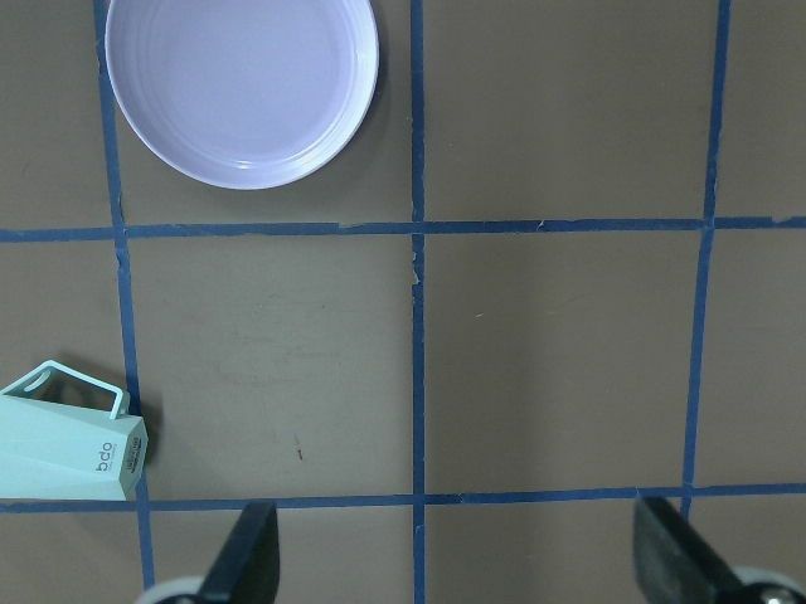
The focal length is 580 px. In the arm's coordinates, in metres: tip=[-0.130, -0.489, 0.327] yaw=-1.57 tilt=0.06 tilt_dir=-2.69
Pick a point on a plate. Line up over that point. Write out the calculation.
Plate: pixel (244, 93)
Spot straight below the gripper: (411, 310)
Offset right in the image ≈ -0.128 m
Offset up in the image ≈ 0.175 m
Image right, in the arm's axes = (cos(yaw), sin(yaw)) = (cos(-1.57), sin(-1.57)) = (0.001, -1.000)
Image up, in the arm's axes = (-sin(yaw), cos(yaw)) = (1.000, 0.001)
Move = offset right · image right + offset up · image up = -0.128 · (0.001, -1.000) + 0.175 · (1.000, 0.001) = (0.175, 0.128) m
Target = tip + move = (-0.130, -0.489) + (0.175, 0.128) = (0.045, -0.361) m
Distance to move = √(0.175² + 0.128²) = 0.217 m
Already lined up (within 0.02 m)? 0.217 ≥ 0.02, so no
